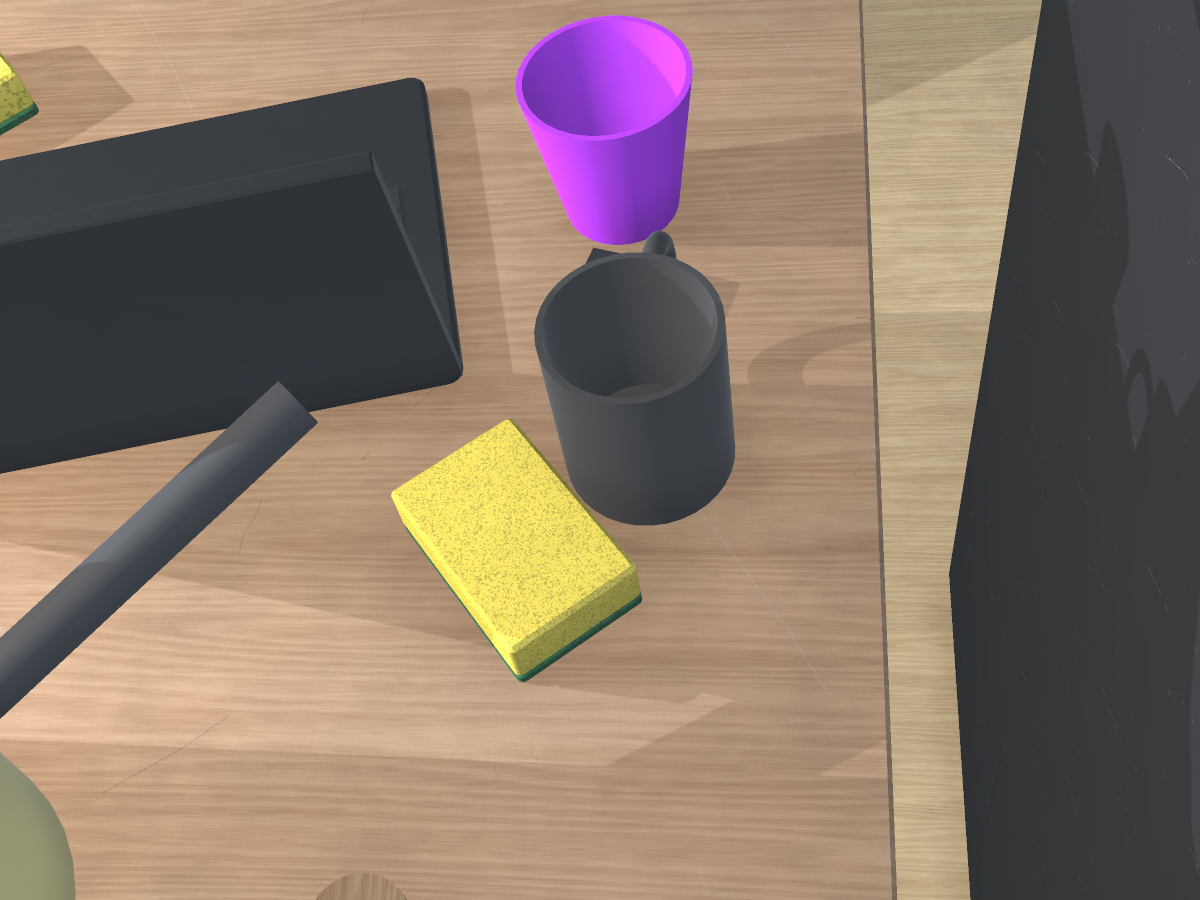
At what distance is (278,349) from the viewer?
630 mm

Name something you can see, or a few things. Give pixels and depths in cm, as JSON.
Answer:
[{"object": "cup", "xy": [610, 98], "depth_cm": 73.2}, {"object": "sponge", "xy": [518, 549], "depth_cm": 60.7}]

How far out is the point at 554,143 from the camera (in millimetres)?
669

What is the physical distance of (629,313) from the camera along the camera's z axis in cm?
63.5

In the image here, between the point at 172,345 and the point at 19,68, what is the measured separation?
1.155ft

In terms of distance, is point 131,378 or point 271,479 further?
point 271,479

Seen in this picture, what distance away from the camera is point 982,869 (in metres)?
1.307

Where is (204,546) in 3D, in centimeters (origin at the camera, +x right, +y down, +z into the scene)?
(-17.9, 4.4, 66.4)

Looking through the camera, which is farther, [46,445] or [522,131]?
[522,131]

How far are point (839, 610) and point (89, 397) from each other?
0.335 metres

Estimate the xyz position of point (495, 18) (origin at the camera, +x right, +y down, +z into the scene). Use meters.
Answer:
(-0.060, -0.246, 0.837)

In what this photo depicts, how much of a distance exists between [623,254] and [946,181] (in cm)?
139.6

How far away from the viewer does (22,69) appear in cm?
86.3

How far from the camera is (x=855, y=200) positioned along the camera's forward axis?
73.0 cm

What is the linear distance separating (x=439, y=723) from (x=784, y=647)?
0.145 m

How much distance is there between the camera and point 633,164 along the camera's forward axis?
675mm

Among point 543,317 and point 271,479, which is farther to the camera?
point 271,479

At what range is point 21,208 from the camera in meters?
0.781
